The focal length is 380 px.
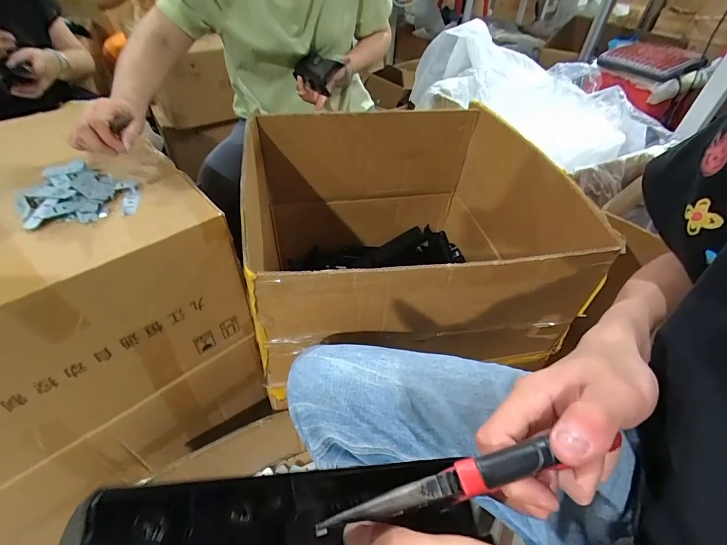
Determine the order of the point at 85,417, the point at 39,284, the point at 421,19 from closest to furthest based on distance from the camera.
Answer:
1. the point at 39,284
2. the point at 85,417
3. the point at 421,19

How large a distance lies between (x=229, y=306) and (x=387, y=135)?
52.4cm

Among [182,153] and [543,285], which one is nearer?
[543,285]

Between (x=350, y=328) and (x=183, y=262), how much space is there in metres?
0.25

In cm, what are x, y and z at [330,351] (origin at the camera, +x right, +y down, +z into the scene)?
(-4.0, 9.6, 45.8)

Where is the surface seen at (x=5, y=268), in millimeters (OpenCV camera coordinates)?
(-406, -4, 426)

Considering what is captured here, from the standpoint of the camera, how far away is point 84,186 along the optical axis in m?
0.52

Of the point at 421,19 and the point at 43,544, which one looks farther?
the point at 421,19

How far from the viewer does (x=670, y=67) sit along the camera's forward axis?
4.040ft

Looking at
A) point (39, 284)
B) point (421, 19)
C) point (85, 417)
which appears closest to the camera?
point (39, 284)

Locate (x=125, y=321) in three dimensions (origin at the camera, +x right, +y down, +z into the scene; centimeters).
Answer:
(-32.2, 6.7, 50.8)

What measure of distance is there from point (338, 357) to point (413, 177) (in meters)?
0.67

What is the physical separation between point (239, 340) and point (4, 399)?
12.37 inches

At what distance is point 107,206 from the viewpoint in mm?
509

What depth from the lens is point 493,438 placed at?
19.7cm

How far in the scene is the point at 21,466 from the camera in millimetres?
512

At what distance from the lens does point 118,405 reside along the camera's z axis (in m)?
0.58

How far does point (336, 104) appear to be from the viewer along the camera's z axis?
99.3 cm

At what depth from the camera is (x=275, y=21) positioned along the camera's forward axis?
812 millimetres

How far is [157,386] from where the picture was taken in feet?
2.01

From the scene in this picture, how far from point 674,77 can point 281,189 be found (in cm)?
129.4

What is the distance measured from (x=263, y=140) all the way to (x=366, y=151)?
9.47 inches

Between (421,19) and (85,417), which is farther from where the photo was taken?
(421,19)
